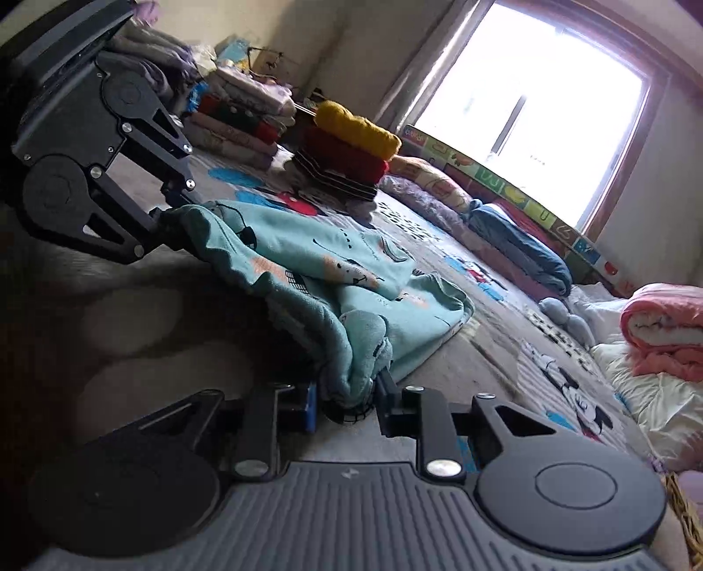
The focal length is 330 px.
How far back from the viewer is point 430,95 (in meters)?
1.713

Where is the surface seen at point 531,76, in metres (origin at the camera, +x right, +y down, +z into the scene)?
(1.150, -1.383, 1.470)

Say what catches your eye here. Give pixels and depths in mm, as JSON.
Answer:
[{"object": "garment", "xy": [334, 272], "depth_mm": 203}, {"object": "grey Mickey Mouse cover", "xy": [505, 352], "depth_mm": 431}]

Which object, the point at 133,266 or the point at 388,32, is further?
the point at 388,32

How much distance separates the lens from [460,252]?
1.058 metres

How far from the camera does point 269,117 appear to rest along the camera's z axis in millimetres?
596

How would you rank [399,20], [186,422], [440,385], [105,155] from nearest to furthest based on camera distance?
[186,422] → [105,155] → [440,385] → [399,20]

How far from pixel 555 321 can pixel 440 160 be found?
1173 mm

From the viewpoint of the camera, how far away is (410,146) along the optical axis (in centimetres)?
180.1

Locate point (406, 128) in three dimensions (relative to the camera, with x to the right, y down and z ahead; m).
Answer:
(0.357, -1.024, 1.790)

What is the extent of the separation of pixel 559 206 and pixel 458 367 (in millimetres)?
1797

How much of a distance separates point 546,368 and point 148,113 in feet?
1.977

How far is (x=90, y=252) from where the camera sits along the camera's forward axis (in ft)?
0.404

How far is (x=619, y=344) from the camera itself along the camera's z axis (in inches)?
31.20

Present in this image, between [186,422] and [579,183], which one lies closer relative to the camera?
[186,422]

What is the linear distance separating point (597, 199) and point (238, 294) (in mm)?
2012

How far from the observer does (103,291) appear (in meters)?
0.162

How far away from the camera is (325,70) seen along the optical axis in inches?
79.09
